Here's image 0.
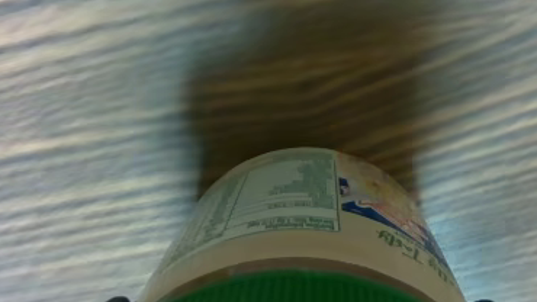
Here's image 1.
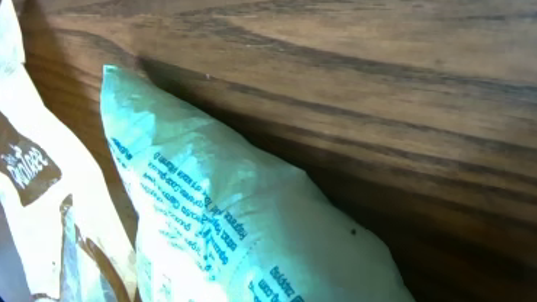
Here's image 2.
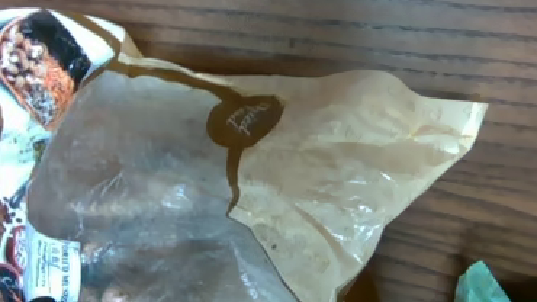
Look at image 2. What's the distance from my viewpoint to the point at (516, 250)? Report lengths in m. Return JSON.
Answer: {"result_m": 0.188}
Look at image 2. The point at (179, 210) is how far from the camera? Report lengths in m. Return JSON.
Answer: {"result_m": 0.148}
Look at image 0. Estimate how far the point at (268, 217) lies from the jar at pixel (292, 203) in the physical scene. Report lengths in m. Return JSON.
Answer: {"result_m": 0.006}
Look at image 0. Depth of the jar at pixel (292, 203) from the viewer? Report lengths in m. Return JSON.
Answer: {"result_m": 0.089}
